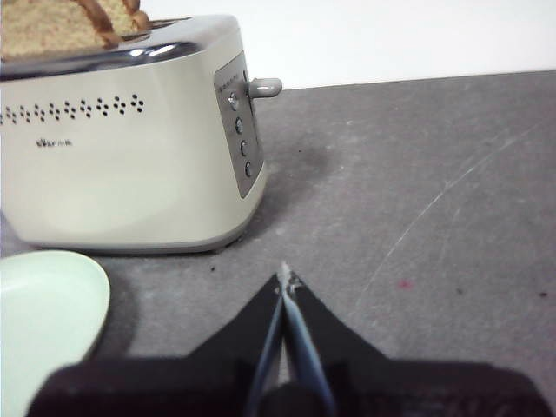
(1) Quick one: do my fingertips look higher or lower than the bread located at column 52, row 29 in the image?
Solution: lower
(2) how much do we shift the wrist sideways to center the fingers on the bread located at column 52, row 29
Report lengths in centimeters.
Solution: left 17.0
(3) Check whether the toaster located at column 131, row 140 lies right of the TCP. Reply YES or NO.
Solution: NO
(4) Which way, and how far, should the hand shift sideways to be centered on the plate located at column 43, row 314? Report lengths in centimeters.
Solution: left 19.3
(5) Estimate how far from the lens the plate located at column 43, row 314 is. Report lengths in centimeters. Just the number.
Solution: 31.5
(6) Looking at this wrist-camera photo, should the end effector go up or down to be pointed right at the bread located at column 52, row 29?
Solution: up
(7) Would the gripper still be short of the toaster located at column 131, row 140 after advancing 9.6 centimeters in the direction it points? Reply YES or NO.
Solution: YES
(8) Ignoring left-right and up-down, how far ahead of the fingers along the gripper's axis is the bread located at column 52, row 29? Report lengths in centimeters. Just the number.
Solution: 20.1
